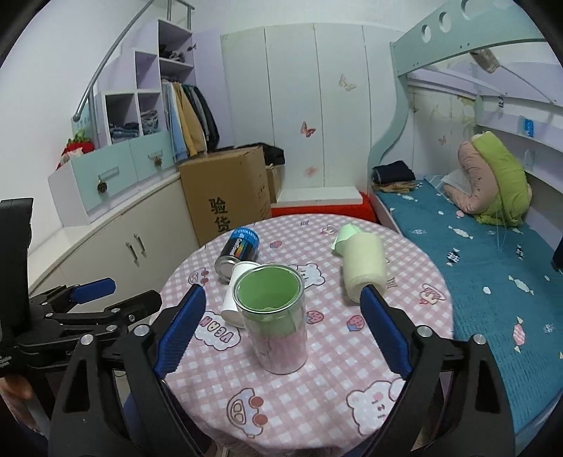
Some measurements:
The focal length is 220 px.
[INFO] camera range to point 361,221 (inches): 22.0
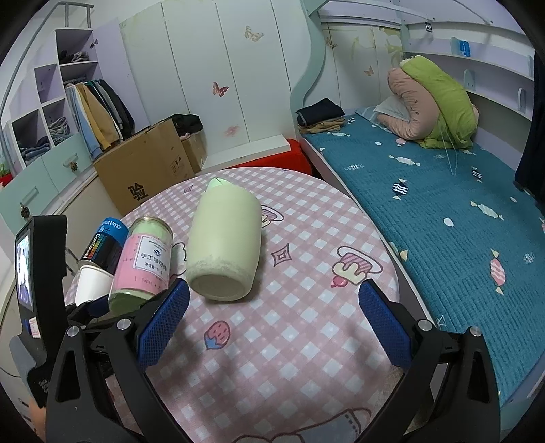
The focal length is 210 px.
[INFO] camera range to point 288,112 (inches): 58.2
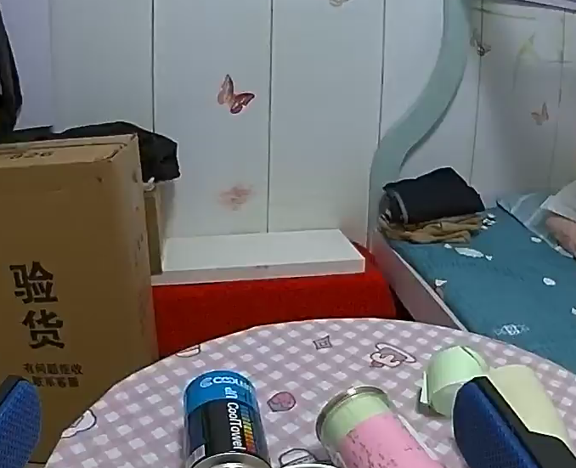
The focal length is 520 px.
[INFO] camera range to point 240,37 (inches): 64.7
